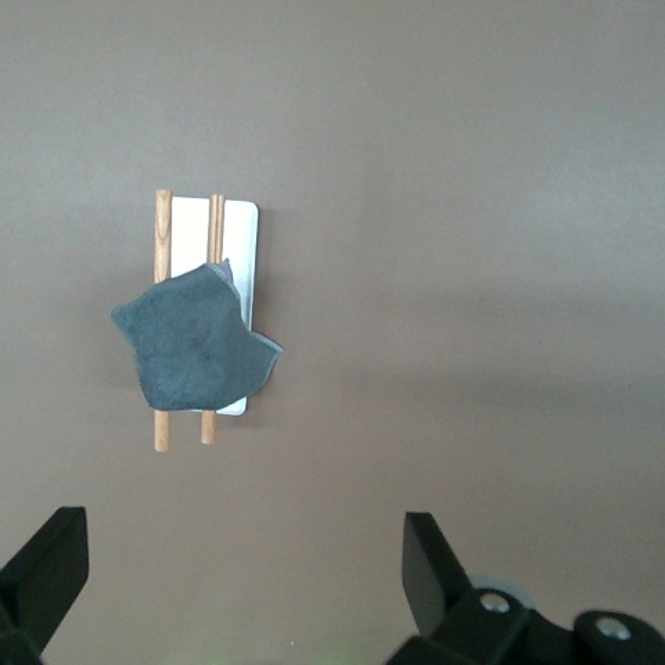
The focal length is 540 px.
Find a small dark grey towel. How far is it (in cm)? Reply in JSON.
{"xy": [198, 356], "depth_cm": 49.6}
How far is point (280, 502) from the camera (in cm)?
63.2
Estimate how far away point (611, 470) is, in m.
0.60
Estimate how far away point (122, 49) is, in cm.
56.3
